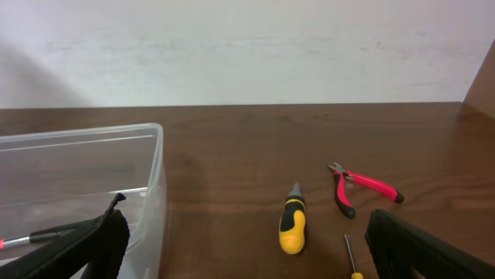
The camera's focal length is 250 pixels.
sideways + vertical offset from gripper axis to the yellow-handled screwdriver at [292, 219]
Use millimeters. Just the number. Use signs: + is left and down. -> (-51, 123)
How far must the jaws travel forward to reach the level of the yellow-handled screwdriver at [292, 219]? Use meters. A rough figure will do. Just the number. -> 0.14
